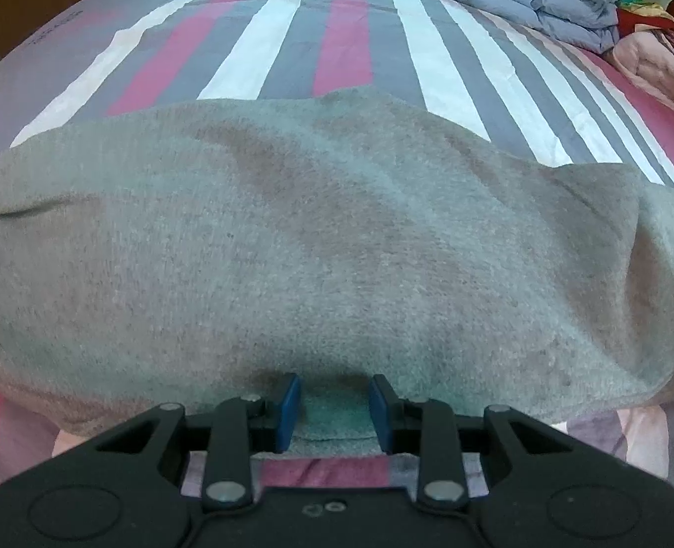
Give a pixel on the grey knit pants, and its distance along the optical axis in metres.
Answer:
(295, 238), 0.190 metres

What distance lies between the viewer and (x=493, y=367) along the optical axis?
150 millimetres

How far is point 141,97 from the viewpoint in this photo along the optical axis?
292mm

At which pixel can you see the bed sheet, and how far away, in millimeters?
(335, 44), 373 millimeters

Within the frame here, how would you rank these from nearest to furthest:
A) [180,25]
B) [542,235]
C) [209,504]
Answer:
[209,504] < [542,235] < [180,25]

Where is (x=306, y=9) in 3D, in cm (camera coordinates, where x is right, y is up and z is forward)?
(-4.5, 39.7, 45.2)

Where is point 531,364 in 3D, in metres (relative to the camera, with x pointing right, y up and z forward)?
(0.091, -0.041, 0.152)

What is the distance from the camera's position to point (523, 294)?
16.9cm

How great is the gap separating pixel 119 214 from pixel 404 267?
0.516ft

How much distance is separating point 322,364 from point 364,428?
0.101ft

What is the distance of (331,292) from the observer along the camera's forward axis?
0.171 m

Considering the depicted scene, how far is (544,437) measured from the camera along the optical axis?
0.075 metres

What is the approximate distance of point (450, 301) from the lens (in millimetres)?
161

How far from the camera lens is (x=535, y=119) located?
34.2 cm

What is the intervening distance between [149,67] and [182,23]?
0.156 m

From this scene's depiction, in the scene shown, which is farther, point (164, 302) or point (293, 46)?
point (293, 46)

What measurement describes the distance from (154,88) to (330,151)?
0.220 metres

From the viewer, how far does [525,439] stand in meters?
0.079

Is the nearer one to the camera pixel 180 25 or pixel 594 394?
pixel 594 394

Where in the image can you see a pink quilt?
[667,75]
